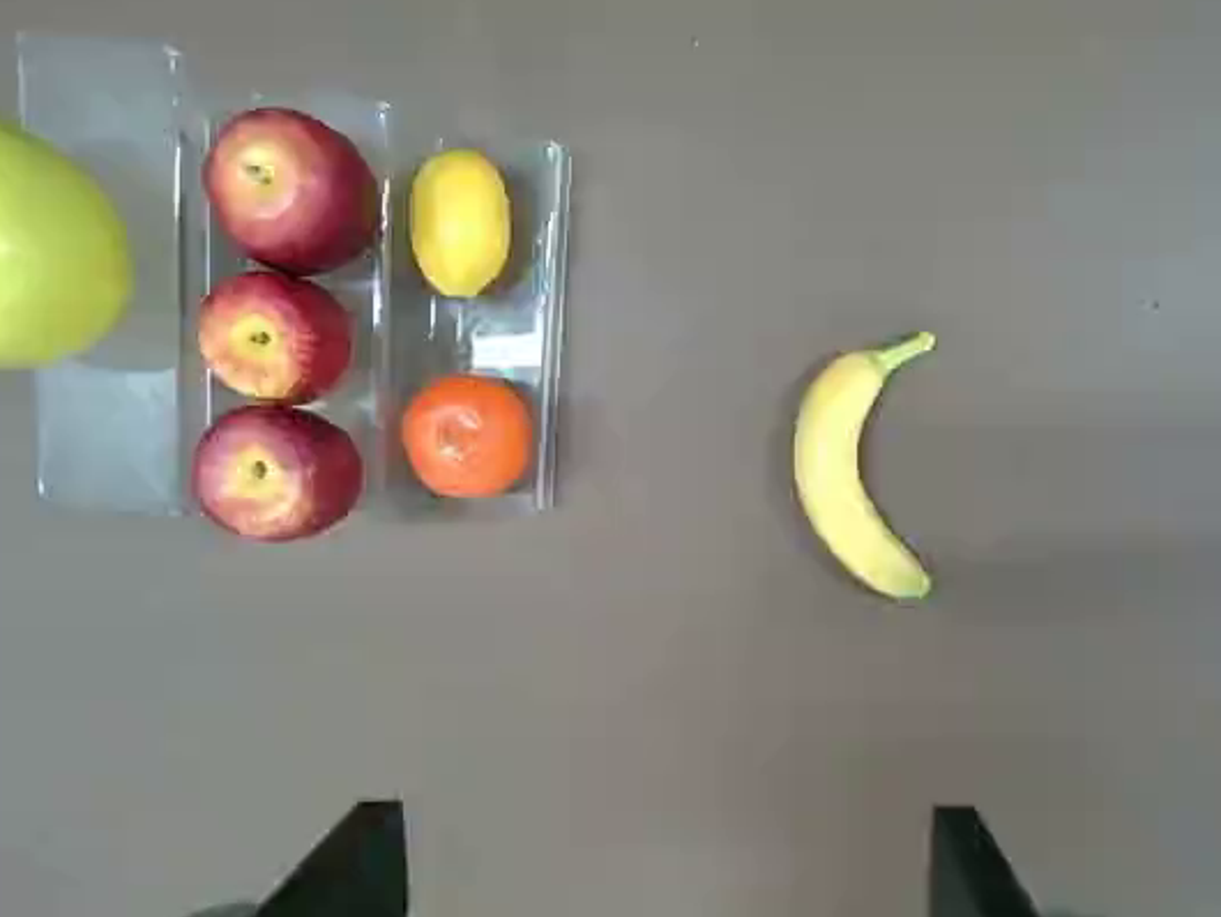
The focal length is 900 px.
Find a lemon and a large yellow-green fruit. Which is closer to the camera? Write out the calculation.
Lemon: at (457, 194), depth ≈ 50.2 cm
Large yellow-green fruit: at (54, 238), depth ≈ 38.1 cm
Compare the depths: 38.1 < 50.2
Closer: large yellow-green fruit
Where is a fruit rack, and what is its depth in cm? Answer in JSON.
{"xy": [125, 411], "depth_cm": 52.5}
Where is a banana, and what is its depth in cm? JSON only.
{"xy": [837, 503], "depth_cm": 58.0}
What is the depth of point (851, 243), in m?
0.572
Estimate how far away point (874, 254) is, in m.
0.572
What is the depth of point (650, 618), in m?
0.614
